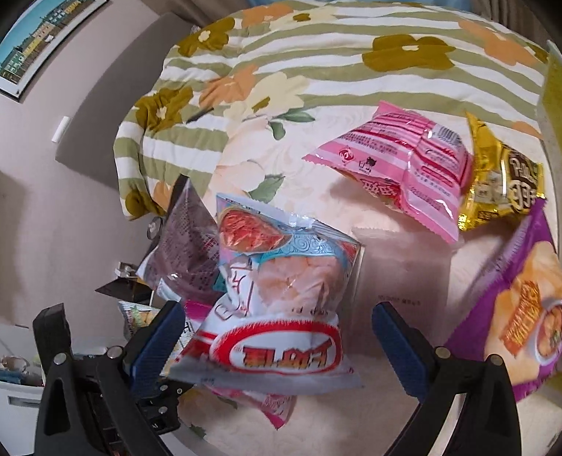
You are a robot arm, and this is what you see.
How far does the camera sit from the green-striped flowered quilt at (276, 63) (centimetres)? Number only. 53.6
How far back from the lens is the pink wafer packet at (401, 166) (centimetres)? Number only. 10.7
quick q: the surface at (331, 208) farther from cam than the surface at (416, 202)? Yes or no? yes
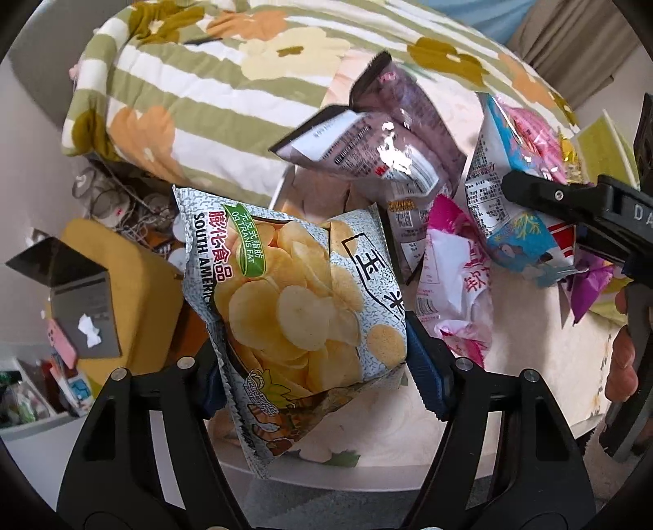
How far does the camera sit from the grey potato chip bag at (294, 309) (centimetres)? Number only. 8.5
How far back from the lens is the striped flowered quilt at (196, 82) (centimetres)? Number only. 40.1
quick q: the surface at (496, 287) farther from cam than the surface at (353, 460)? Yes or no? yes
